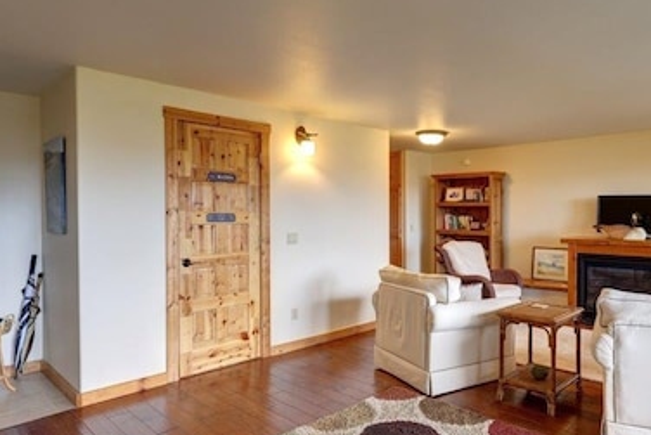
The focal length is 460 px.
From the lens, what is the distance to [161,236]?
4.09m

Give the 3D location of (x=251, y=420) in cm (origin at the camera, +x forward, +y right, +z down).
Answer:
(323, -46, 137)

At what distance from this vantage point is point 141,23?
279 cm

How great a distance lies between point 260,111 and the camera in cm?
464

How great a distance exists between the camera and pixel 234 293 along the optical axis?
178 inches

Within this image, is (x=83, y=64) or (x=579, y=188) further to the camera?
(x=579, y=188)

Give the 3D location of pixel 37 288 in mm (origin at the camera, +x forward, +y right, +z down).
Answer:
(4545, -2462, 625)

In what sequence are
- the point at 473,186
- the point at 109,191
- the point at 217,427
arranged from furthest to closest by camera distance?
the point at 473,186 > the point at 109,191 > the point at 217,427

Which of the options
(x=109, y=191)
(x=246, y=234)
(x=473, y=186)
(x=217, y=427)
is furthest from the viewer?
(x=473, y=186)

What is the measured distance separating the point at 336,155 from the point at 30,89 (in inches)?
108

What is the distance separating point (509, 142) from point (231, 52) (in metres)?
4.71

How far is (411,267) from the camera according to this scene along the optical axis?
7626mm

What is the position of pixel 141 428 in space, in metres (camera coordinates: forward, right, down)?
(3.26, -1.16, 1.38)

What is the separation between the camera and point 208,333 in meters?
4.37

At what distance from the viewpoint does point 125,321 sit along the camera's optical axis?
3917 millimetres

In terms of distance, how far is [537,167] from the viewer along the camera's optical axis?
6379mm

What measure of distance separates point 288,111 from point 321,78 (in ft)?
3.95

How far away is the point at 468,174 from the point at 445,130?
148 cm

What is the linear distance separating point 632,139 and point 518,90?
275 centimetres

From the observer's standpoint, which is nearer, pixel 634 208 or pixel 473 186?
pixel 634 208

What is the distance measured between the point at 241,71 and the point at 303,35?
0.93 m

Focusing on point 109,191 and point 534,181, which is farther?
point 534,181

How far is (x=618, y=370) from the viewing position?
7.75 feet
